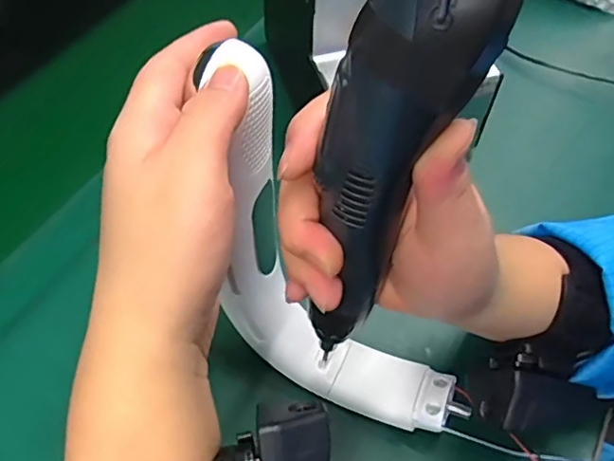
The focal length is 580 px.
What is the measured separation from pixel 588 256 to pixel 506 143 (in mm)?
210

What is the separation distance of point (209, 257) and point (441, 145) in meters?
0.086

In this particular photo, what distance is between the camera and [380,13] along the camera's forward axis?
16.2 centimetres

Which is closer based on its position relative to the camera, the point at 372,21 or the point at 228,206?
the point at 372,21

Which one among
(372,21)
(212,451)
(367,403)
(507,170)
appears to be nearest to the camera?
(372,21)

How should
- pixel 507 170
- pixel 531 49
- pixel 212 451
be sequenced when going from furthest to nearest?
pixel 531 49, pixel 507 170, pixel 212 451

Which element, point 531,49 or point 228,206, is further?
point 531,49

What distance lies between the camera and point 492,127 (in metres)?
0.481

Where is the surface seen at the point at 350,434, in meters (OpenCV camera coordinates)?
(0.025, 0.119, 0.336)

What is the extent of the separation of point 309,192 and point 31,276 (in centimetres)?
23.5

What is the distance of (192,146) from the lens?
20.0cm

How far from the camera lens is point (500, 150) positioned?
47.4 centimetres

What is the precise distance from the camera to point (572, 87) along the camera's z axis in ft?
1.683

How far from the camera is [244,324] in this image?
0.326 m

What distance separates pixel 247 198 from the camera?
11.06 inches

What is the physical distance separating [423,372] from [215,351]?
0.413 feet

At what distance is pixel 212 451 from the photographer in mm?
219

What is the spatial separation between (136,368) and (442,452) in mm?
210

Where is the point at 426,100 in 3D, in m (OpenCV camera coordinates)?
(0.035, -0.038, 0.168)

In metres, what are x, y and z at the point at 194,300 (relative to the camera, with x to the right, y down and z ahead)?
(-0.039, 0.024, 0.200)

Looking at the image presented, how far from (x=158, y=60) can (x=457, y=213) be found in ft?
0.446

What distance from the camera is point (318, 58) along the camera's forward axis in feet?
1.326

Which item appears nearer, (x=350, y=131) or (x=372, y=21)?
(x=372, y=21)
